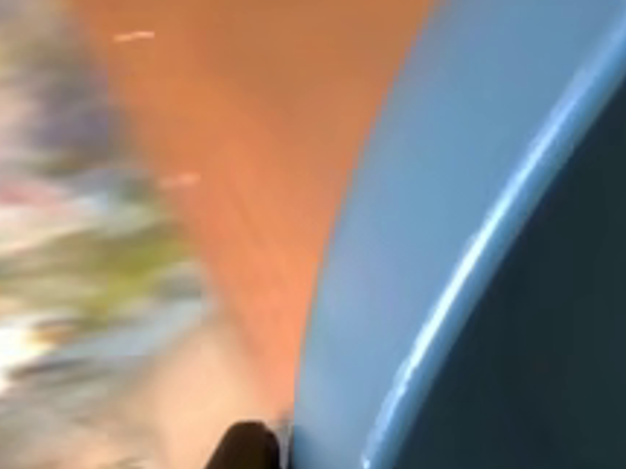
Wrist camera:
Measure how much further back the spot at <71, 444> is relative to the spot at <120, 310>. 0.443 m
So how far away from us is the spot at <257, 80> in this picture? 0.433 m
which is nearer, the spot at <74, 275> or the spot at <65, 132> The spot at <65, 132>
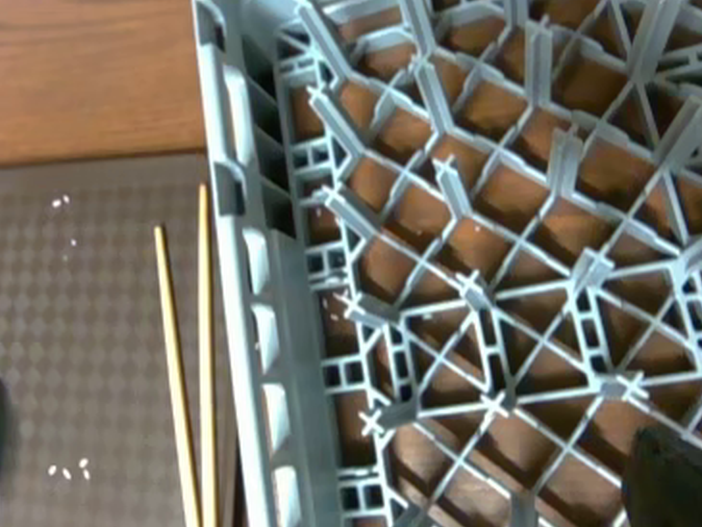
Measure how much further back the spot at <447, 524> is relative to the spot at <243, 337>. 0.050 m
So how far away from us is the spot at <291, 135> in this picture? 0.393 m
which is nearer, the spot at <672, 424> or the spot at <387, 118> The spot at <672, 424>
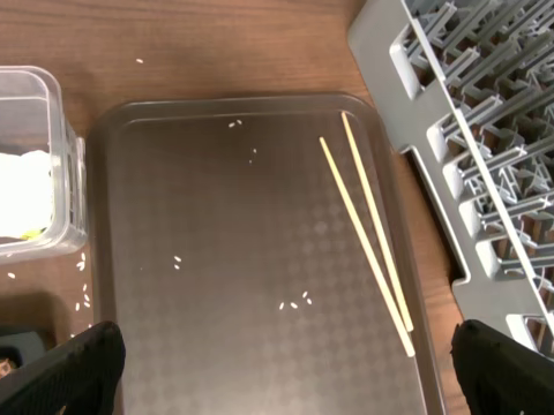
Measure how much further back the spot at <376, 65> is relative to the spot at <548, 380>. 0.339 m
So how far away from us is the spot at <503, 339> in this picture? 0.078 m
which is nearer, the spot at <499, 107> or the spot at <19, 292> The spot at <19, 292>
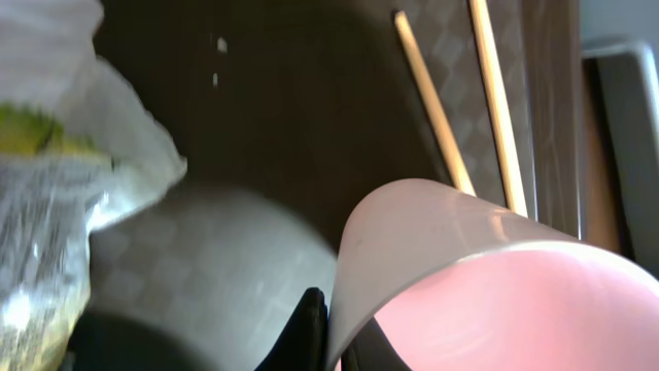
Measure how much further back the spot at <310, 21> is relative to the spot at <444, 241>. 0.056 m
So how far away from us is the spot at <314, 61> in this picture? 0.128 m
